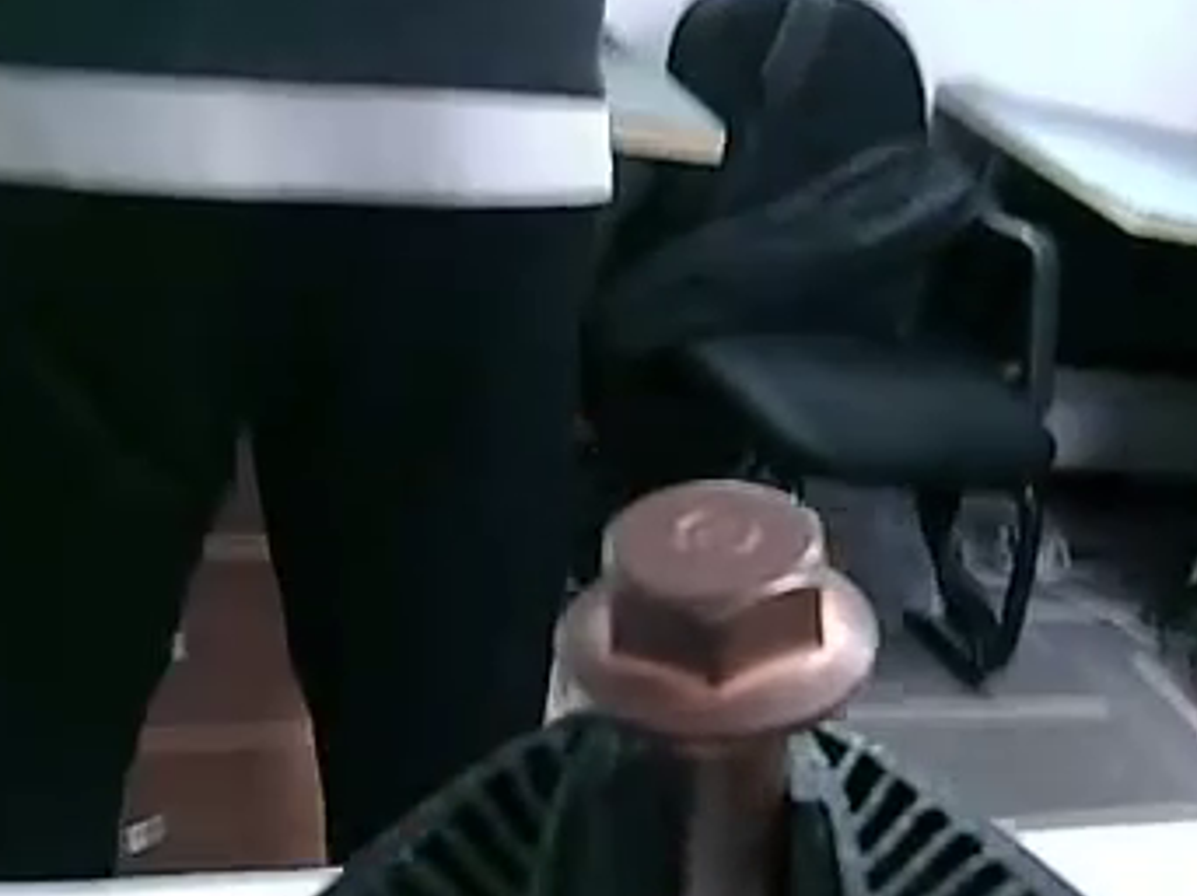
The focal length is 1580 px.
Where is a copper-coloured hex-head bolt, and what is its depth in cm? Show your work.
Pixel: (715, 635)
Opposite edges: (608, 558), (858, 683)
Span in pixels = √((858 - 608)² + (683 - 558)²) = 280 px
Physical span ≈ 2.1 cm
Depth = focal length · physical span / span in pixels = 1580 · 2.1 / 280 = 11.8 cm
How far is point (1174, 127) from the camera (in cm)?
275.0
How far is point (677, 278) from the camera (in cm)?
213.9
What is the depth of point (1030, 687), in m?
2.355
